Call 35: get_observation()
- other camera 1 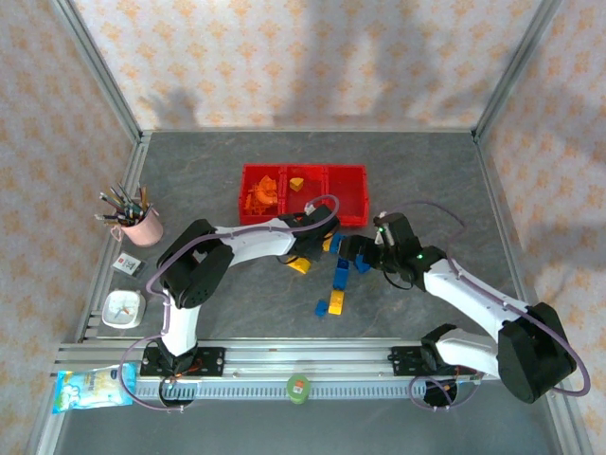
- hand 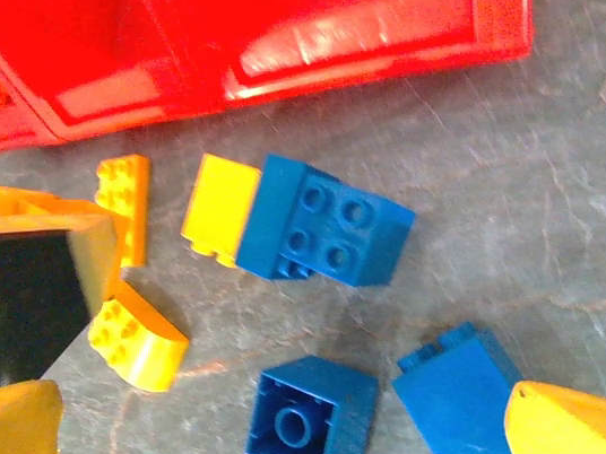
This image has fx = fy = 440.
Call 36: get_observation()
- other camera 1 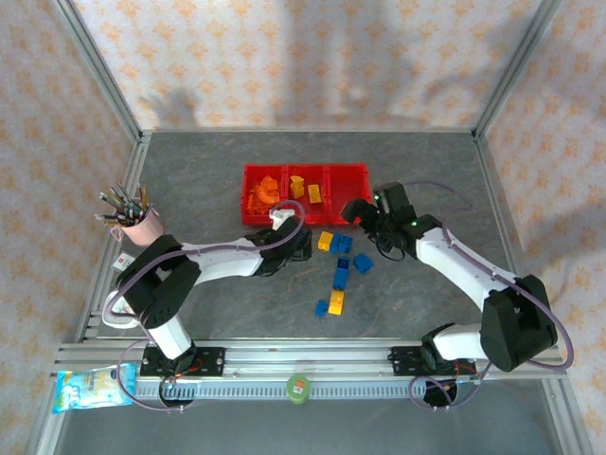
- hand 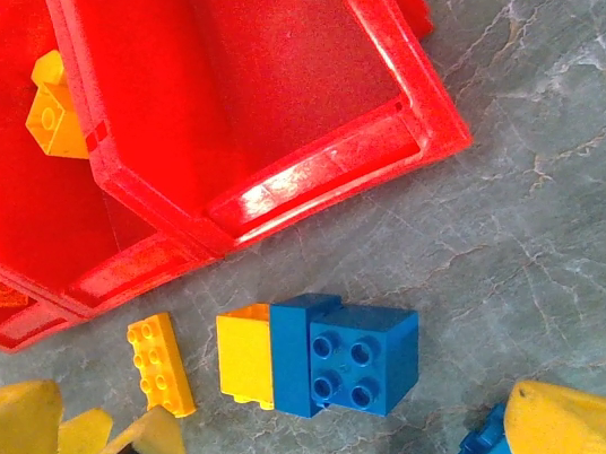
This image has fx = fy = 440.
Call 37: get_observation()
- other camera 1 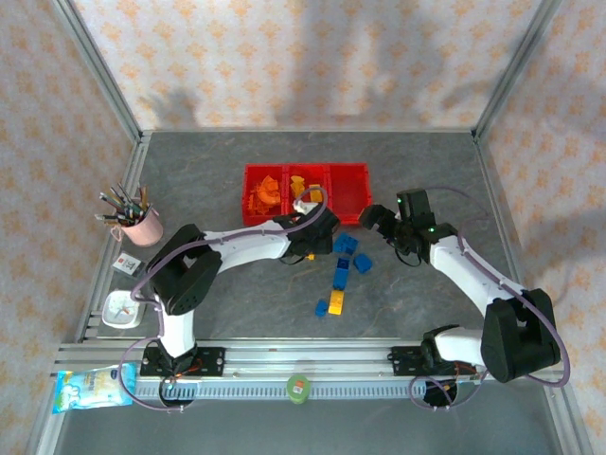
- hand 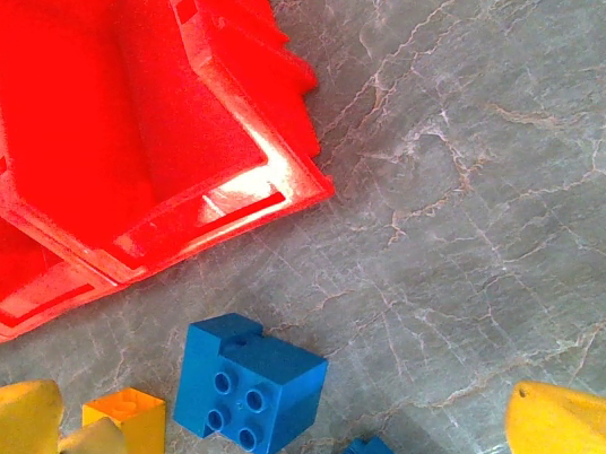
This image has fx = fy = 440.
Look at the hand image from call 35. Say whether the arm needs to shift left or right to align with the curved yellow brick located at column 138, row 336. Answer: Left, no doubt.
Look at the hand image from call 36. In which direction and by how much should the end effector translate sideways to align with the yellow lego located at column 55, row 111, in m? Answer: That's 0.135 m to the left.
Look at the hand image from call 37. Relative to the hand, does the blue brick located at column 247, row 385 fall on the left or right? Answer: The blue brick located at column 247, row 385? left.
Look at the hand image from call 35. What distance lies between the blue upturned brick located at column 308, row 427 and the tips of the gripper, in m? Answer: It's 0.064 m.
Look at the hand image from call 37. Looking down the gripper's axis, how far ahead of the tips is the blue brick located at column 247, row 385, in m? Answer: About 0.059 m along the axis.
